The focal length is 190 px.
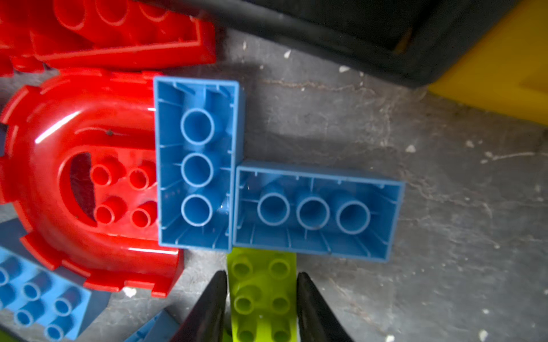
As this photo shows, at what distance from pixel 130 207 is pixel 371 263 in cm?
12.3

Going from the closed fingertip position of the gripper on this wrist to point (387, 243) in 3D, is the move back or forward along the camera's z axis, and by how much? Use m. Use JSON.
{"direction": "back", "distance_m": 0.018}

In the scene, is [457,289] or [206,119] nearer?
[206,119]

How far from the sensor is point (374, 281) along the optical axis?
105 millimetres

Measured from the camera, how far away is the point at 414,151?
92 mm

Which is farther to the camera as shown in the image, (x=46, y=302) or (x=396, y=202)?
(x=46, y=302)

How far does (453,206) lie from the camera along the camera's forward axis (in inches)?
3.77

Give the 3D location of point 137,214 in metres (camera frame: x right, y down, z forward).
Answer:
(-0.054, 0.018, 0.083)

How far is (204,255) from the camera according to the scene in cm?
10.8

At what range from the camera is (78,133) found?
3.40 inches

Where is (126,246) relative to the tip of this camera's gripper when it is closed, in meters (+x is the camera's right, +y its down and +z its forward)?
(-0.068, -0.015, 0.003)

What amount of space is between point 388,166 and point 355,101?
3.4 cm

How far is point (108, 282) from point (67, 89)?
0.280 ft

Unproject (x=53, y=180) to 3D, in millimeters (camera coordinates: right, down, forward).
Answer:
(-98, 4, 90)

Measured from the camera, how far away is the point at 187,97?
81mm

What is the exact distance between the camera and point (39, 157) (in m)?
0.087

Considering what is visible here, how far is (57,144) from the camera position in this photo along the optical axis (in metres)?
0.086

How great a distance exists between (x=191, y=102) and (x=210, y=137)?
0.065 feet

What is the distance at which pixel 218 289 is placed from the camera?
0.079 metres

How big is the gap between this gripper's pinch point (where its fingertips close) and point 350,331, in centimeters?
6.7

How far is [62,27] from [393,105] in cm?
14.0

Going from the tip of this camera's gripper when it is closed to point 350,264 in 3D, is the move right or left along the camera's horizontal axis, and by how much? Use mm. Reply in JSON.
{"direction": "right", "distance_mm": 49}

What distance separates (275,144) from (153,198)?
0.060m

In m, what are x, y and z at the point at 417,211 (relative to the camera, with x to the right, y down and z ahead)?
(0.079, 0.019, 0.097)
